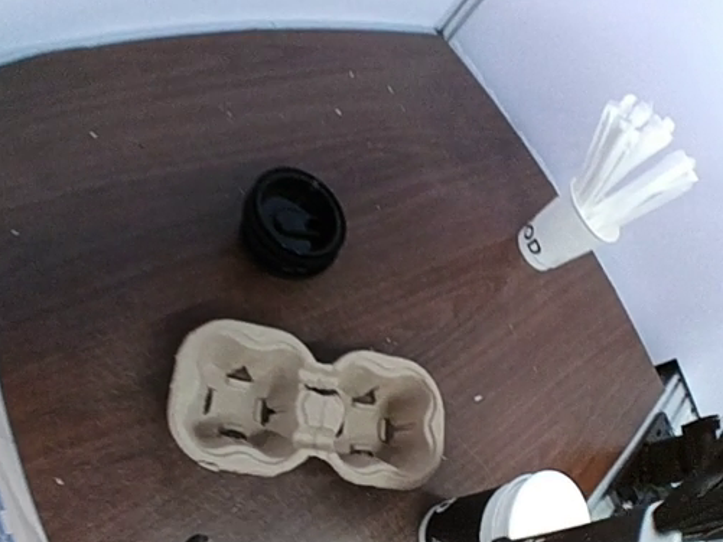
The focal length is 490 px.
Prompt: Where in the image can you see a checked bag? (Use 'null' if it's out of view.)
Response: null

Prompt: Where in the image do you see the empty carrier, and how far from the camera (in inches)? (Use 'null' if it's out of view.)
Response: (305, 411), 13.1 in

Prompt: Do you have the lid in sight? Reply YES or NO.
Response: YES

